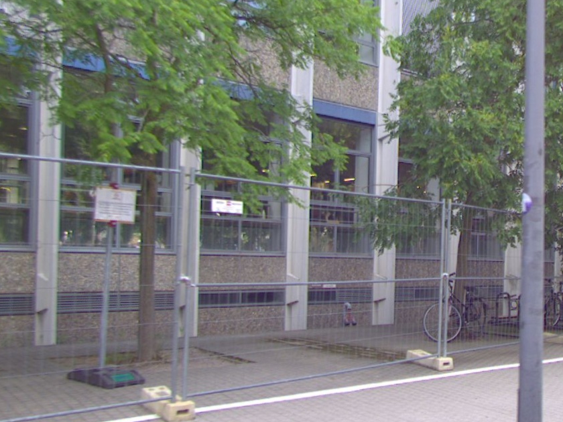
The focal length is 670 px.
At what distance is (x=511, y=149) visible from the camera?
28.2 feet

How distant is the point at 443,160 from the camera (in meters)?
8.63

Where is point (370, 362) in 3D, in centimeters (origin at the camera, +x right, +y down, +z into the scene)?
(112, 182, 813)

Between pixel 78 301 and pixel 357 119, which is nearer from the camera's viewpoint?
pixel 78 301

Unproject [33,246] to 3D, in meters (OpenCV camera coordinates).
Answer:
(-4.51, 0.68, 13.44)

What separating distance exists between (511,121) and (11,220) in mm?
9325

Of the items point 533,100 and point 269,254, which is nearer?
point 533,100

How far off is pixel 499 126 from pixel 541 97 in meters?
6.34

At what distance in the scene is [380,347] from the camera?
961cm

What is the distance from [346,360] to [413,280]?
406 inches

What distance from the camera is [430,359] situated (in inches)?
307

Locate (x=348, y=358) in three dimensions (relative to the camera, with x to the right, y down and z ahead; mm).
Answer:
(878, 1844, 8534)

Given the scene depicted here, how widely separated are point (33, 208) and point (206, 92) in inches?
323

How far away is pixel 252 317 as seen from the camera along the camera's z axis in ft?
51.4

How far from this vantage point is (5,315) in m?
13.2

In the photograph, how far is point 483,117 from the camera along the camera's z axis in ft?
29.3

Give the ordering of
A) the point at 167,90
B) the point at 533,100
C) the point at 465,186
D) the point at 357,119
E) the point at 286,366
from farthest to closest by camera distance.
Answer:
the point at 357,119, the point at 465,186, the point at 286,366, the point at 167,90, the point at 533,100

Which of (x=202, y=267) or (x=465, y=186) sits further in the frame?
(x=202, y=267)

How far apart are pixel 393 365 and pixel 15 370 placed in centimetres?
432

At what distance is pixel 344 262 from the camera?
17.1 m

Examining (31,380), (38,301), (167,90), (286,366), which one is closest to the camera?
(167,90)

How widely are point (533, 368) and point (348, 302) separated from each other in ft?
28.6

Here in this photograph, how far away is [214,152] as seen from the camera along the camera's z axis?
25.7 feet
